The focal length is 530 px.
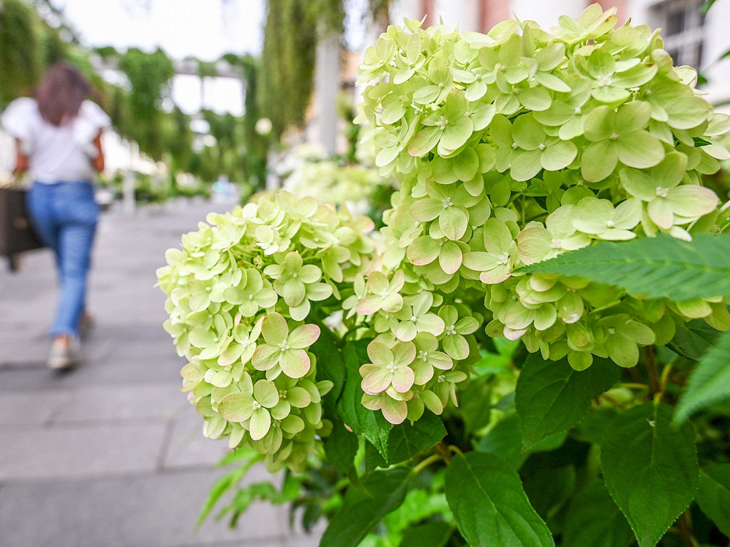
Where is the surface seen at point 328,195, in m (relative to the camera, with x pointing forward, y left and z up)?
(2.34, 0.16, 0.34)

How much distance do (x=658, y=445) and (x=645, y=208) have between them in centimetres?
25

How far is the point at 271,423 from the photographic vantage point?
1.75ft

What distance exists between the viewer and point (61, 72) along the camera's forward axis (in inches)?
118

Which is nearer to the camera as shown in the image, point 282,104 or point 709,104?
point 709,104

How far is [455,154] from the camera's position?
1.60 feet

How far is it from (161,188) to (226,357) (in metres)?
33.3

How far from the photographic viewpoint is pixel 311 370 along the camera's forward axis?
1.83ft

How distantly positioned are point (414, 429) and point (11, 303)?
5542 mm

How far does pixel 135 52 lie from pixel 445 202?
21947 mm

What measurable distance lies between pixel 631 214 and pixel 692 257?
11cm

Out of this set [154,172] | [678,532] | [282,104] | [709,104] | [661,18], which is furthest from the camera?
[154,172]

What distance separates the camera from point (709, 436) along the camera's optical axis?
40.6 inches

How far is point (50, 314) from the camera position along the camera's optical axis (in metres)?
4.58

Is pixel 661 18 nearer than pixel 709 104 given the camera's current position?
No

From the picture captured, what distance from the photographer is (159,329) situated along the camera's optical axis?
418 centimetres

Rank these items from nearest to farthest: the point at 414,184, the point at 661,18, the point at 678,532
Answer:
1. the point at 414,184
2. the point at 678,532
3. the point at 661,18

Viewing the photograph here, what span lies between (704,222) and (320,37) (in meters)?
3.30

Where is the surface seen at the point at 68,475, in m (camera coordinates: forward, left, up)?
(2.02, 1.15, -0.78)

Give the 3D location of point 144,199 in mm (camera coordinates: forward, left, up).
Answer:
(26079, 11018, 3698)

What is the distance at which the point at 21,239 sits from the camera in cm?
317

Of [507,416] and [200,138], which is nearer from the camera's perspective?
[507,416]

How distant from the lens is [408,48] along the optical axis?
510 mm
